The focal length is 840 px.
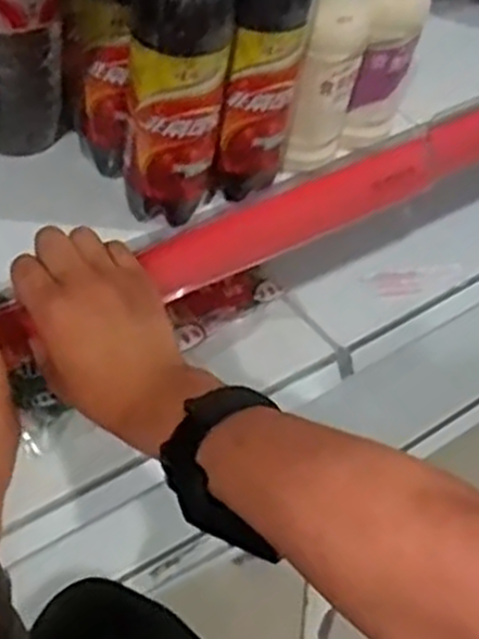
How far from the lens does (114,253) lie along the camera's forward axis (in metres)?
0.511

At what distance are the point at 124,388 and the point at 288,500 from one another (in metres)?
0.140

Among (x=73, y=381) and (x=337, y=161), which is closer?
(x=73, y=381)

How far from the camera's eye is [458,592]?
0.943ft

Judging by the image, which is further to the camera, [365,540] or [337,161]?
[337,161]

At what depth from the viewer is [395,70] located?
638mm

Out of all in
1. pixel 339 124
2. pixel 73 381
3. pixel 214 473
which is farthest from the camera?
pixel 339 124

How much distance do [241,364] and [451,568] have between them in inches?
23.78

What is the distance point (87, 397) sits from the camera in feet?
1.558

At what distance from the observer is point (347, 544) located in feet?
1.062

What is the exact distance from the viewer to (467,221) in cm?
154.9

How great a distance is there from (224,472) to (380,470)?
95mm

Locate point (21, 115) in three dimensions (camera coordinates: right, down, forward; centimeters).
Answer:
(-16.0, -15.0, 60.6)

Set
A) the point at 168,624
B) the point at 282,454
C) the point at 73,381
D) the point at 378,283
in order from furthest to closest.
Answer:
the point at 378,283, the point at 168,624, the point at 73,381, the point at 282,454

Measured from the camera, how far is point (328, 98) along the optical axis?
2.006 feet

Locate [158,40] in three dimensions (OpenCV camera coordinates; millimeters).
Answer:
(-48, -165, 496)

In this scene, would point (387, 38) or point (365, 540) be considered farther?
point (387, 38)

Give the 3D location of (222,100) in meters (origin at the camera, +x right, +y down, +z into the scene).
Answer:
(-0.012, -0.142, 0.547)

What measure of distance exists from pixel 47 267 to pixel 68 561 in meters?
0.616

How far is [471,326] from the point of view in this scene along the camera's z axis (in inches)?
61.07

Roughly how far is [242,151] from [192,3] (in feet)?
0.417

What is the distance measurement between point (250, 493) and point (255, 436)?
0.088ft

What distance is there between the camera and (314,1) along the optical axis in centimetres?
54.2
